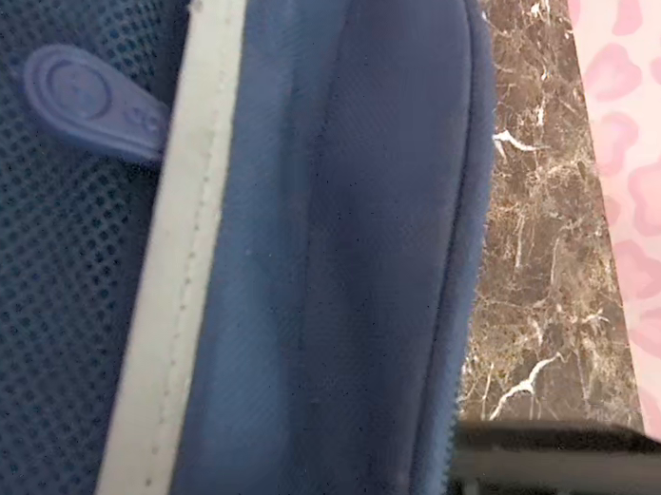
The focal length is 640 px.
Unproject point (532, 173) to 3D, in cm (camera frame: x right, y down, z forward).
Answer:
(16.2, -5.4, 49.4)

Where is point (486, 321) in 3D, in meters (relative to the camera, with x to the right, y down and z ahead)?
(0.107, 0.048, 0.420)

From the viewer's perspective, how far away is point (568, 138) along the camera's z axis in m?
0.554

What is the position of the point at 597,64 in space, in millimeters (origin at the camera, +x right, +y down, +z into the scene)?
(282, -179, 646)

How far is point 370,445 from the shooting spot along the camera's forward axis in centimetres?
10.0

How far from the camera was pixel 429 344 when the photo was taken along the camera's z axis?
0.313 feet

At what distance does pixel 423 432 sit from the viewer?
0.093 m

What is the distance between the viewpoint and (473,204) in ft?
0.318

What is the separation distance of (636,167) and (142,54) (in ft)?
2.063

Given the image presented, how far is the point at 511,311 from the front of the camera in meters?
0.444

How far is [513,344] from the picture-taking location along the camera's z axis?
0.437 meters

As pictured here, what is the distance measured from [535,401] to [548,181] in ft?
0.561

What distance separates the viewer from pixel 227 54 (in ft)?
0.354

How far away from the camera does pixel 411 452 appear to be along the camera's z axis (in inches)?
3.68

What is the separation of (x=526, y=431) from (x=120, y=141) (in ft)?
0.304
